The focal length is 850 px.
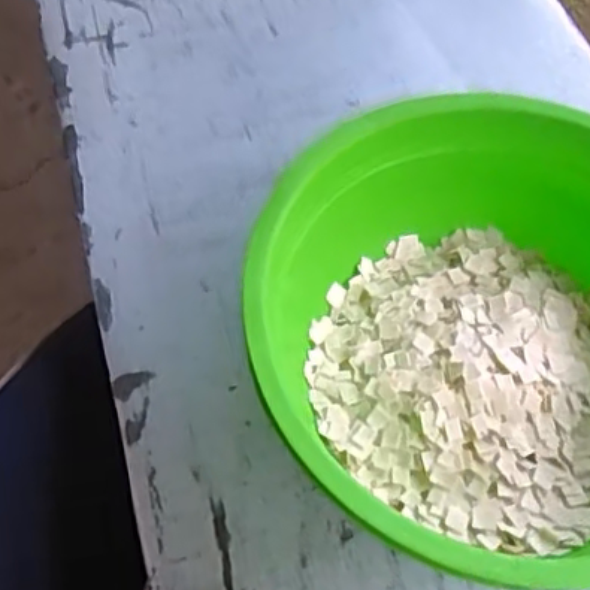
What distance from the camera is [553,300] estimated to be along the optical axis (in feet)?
1.64

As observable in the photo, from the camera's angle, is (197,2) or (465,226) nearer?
(465,226)

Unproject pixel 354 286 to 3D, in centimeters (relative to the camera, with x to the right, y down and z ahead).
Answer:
(3.6, -0.6, 51.8)

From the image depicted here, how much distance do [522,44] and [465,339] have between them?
0.31m

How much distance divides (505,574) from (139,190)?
347 mm

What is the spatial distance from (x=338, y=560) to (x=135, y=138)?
31.7cm

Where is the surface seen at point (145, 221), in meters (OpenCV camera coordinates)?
(-0.097, -0.049, 0.557)

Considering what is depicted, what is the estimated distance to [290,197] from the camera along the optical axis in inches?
17.56

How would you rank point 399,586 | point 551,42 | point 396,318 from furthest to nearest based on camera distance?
1. point 551,42
2. point 396,318
3. point 399,586

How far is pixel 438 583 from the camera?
1.451 ft

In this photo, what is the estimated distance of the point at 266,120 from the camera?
0.60 meters

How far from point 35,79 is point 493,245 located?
131.3 centimetres

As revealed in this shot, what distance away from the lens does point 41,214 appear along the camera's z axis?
1.47 m

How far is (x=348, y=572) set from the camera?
0.45 metres

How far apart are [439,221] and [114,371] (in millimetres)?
215

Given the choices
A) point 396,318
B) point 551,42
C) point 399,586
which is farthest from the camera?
point 551,42

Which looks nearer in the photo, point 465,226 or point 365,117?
point 365,117

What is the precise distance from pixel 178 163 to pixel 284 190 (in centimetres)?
17.0

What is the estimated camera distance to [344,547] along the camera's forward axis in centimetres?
45.1

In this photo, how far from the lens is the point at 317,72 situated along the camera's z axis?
2.049 ft

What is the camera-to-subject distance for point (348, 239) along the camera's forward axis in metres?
0.50

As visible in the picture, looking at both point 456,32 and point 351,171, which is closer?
point 351,171

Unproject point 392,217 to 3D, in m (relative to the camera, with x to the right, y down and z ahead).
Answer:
(0.059, -0.048, 0.515)
